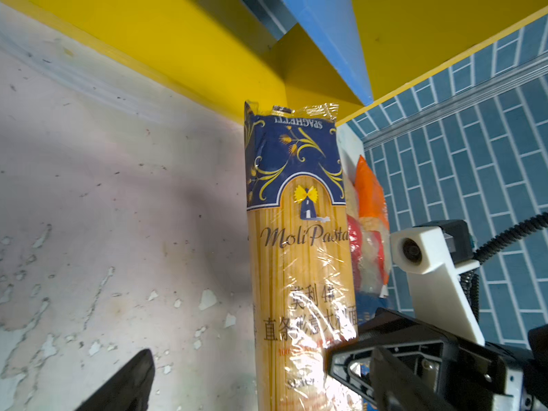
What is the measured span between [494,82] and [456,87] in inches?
3.16

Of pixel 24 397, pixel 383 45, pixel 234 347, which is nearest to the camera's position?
pixel 24 397

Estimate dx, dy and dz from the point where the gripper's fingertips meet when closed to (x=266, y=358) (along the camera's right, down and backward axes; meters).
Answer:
(0.001, 0.032, -0.050)

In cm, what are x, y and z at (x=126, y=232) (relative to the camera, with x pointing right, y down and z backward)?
(-12.2, 2.1, -18.1)

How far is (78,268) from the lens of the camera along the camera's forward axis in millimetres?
151

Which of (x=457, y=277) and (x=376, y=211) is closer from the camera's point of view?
(x=457, y=277)

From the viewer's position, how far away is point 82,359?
0.14 meters

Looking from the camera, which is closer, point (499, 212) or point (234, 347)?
point (234, 347)

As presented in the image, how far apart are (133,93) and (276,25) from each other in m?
0.39

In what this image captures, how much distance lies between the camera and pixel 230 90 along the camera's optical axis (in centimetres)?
31.3

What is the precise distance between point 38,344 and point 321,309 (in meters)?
0.18

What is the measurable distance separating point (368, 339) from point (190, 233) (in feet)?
0.58

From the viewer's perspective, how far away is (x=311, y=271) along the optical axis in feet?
0.50

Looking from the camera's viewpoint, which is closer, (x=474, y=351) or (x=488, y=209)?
(x=474, y=351)

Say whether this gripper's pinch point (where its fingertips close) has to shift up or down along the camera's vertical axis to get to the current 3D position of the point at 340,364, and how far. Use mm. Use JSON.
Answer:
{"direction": "down", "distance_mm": 38}

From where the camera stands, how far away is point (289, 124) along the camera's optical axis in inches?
6.65

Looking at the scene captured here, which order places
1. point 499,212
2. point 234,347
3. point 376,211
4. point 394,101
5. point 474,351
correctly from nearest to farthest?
point 474,351 < point 234,347 < point 376,211 < point 499,212 < point 394,101

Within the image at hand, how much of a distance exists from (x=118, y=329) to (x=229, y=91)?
0.912ft

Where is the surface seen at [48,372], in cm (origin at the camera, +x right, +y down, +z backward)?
(-13.9, 9.5, -12.5)

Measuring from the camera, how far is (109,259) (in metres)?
0.17

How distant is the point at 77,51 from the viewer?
0.621 ft

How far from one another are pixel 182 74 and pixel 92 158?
5.28 inches

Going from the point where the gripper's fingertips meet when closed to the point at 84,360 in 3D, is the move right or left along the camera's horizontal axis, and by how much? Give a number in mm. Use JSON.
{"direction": "left", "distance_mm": 121}

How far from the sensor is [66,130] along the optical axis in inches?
6.63

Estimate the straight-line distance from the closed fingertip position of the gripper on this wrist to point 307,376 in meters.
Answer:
0.07

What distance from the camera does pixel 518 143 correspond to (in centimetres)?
63.6

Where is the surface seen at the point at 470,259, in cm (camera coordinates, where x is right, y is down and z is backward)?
(14.3, 3.8, -17.6)
